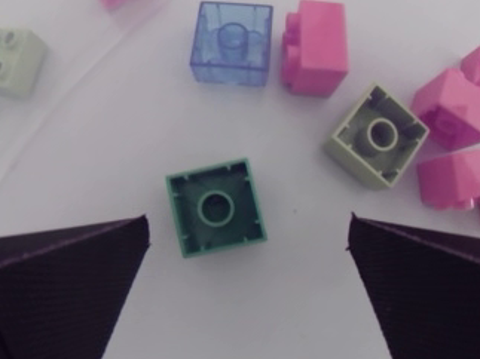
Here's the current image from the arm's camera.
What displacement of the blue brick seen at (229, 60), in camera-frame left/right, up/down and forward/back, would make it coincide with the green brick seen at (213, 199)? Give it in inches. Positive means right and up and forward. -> (-0.2, -2.1, -0.3)
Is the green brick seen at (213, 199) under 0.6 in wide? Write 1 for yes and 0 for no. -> 0
